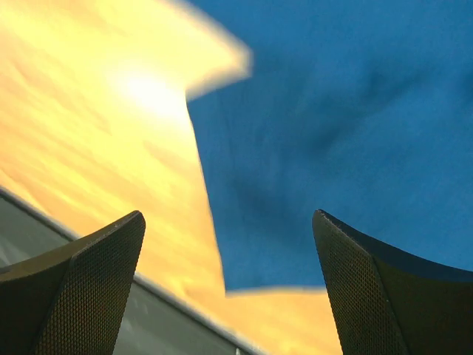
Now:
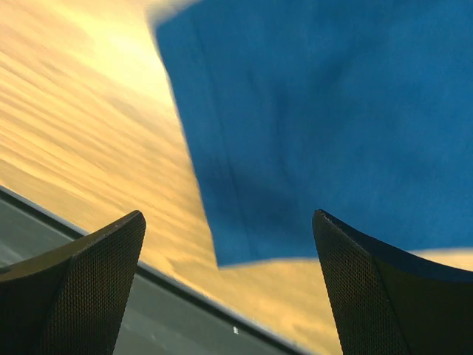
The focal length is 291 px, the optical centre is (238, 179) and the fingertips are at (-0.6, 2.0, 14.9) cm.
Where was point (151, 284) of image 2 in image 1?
[165, 306]
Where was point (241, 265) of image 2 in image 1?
[246, 292]
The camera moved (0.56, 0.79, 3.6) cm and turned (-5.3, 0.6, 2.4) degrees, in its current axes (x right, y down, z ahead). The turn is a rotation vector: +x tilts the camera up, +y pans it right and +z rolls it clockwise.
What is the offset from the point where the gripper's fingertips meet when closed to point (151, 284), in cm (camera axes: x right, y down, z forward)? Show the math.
Same point in image 1: (165, 306)
Lens distortion: small
Without the rotation = (165, 306) rotated by (5.3, -0.6, -2.4) degrees = (169, 278)
Shift in x = 169 − 151 = 18 px
Pixels from centre = 169 − 238 = -69 px
Depth = (focal length × move right − pixels from centre × move ahead) ÷ shift = (291 × 0.56 − (-69) × 3.6) ÷ 18 = (162.96 − (-248.4)) ÷ 18 = 411.36 ÷ 18 = 22.9 cm
Right of the camera = (x − centre x) × depth ÷ focal length = (151 − 238) × 22.9 ÷ 291 = -6.8 cm
Down from the camera = (y − centre y) × depth ÷ focal length = (284 − 179) × 22.9 ÷ 291 = 8.3 cm
Offset = (right, down, depth) − fingertips = (-6.8, 8.3, 22.9) − (-0.6, 2.0, 14.9) = (-6.2, 6.3, 8.0) cm
Would the fingertips close on that exact spot? no
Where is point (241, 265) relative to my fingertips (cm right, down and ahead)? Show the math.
Same point in image 1: (246, 292)
Lens distortion: small
Without the rotation = (246, 292) rotated by (5.3, -0.6, -2.4) degrees = (247, 262)
Shift in x = 247 − 241 = 6 px, too small to triangulate
Depth by eye ≈ 20.8 cm
Right of the camera = (x − centre x) × depth ÷ focal length = (241 − 238) × 20.8 ÷ 291 = 0.2 cm
Down from the camera = (y − centre y) × depth ÷ focal length = (265 − 179) × 20.8 ÷ 291 = 6.1 cm
Offset = (right, down, depth) − fingertips = (0.2, 6.1, 20.8) − (-0.6, 2.0, 14.9) = (0.8, 4.1, 5.9) cm
Would the fingertips close on that exact spot? no
